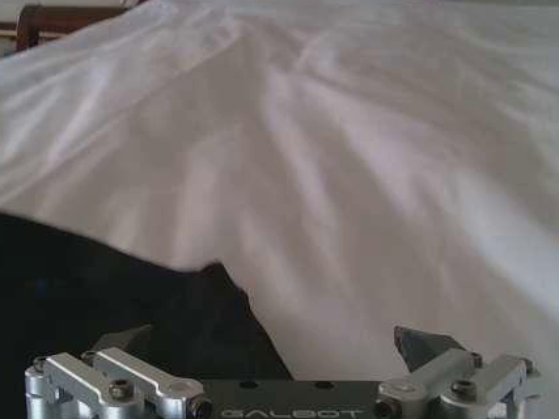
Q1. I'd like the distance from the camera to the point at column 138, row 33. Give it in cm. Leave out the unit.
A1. 88.3

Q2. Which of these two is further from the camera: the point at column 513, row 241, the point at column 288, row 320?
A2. point at column 513, row 241

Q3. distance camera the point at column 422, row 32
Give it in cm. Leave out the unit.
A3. 78.0

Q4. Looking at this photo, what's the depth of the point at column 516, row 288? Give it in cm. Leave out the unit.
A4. 28.9

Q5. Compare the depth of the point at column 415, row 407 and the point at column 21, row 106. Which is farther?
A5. point at column 21, row 106

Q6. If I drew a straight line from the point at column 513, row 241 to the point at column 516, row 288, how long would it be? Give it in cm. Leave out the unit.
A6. 3.6

